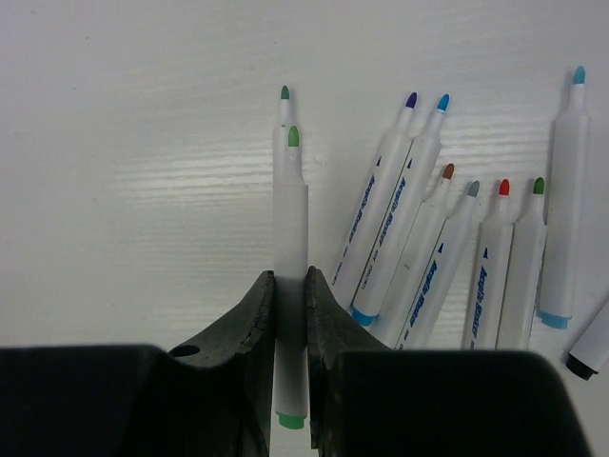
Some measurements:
The range from the camera to the surface at (390, 91) is seven inches.
The distance between the camera and the surface at (132, 151) comes out to eight inches.
From where the picture was taken, the surface at (399, 68) is about seven inches away.
Along the camera's viewing axis, the surface at (61, 149) is eight inches out.
The camera sees the surface at (546, 64) at a depth of six inches.
The straight-line distance between the surface at (61, 149) and the surface at (390, 91) is seven inches.
Between the surface at (34, 270) and the surface at (543, 52), the more distant from the lens is the surface at (34, 270).
The distance separating the surface at (132, 151) and the surface at (399, 68) is roughly six inches.
